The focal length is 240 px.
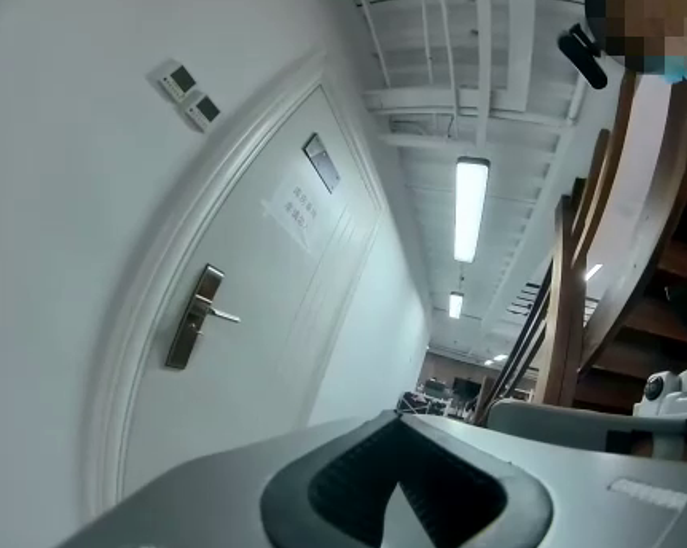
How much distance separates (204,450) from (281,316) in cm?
61.4

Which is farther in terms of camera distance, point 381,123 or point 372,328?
point 372,328

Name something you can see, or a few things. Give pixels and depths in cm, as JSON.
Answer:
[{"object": "handle plate", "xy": [195, 316], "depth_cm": 69.2}]

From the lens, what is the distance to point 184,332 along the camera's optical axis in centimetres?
66.5

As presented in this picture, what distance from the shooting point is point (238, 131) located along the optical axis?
26.57 inches

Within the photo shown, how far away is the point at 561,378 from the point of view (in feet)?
2.320

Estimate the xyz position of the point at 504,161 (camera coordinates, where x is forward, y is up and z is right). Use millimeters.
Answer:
(1309, 788, 1034)

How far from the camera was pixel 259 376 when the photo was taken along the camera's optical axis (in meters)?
0.961

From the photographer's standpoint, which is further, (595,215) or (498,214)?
(498,214)

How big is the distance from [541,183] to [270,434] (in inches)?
89.69

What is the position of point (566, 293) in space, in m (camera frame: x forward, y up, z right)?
(0.856, -0.075, 1.079)

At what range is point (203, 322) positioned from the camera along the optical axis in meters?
0.723

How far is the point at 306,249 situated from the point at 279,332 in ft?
1.267

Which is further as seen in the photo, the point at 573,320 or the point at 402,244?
the point at 402,244

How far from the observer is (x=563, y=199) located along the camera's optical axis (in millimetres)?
1070

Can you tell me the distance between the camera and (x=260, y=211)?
0.842 meters

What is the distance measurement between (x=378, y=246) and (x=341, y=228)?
1.527 feet

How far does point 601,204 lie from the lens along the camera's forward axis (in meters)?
0.678
